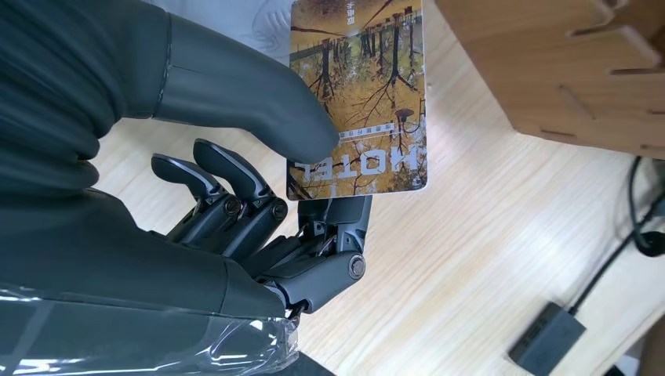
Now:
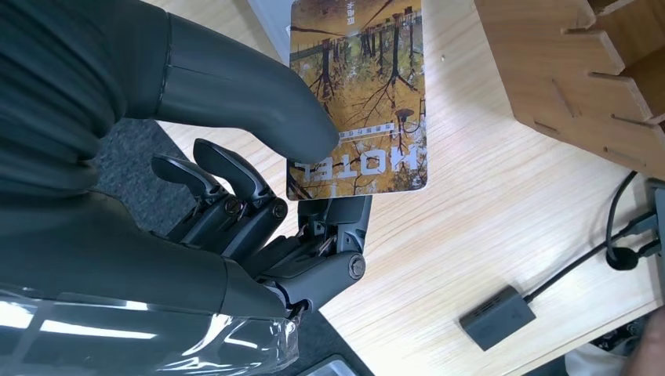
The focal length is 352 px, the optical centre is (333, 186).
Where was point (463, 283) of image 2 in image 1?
[503, 313]
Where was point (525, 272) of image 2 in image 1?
[561, 284]
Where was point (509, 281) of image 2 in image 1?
[548, 298]
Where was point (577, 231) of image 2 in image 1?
[601, 227]
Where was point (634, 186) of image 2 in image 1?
[643, 168]
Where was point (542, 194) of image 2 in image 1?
[559, 199]
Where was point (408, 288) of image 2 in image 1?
[448, 335]
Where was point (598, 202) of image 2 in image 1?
[614, 193]
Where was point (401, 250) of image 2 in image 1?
[431, 297]
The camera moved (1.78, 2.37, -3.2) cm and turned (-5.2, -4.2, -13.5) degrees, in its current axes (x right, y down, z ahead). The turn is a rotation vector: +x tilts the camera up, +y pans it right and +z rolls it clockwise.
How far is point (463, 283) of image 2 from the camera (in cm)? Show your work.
In image 1: (503, 313)
Lens distortion: small
With the camera's turn undone = (503, 313) rotated by (5.2, 4.2, 13.5) degrees = (498, 321)
Parallax in y = 321 - 283 = 38 px
Pixels from centre = 321 - 186 = 135 px
Depth = (focal length · move down - pixels from centre · move ahead) / parallax = (352 · 2.37 - 135 · (-3.2)) / 38 = (834.24 - (-432)) / 38 = 1266.24 / 38 = 33.3 cm
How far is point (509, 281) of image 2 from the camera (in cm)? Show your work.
In image 1: (548, 298)
Lens distortion: small
With the camera's turn undone = (548, 298) rotated by (5.2, 4.2, 13.5) degrees = (548, 318)
Parallax in x = 548 - 509 = 39 px
Pixels from centre = 548 - 333 = 215 px
Depth = (focal length · move right - pixels from centre · move ahead) / parallax = (352 · 1.78 - 215 · (-3.2)) / 39 = (626.56 - (-688)) / 39 = 1314.56 / 39 = 33.7 cm
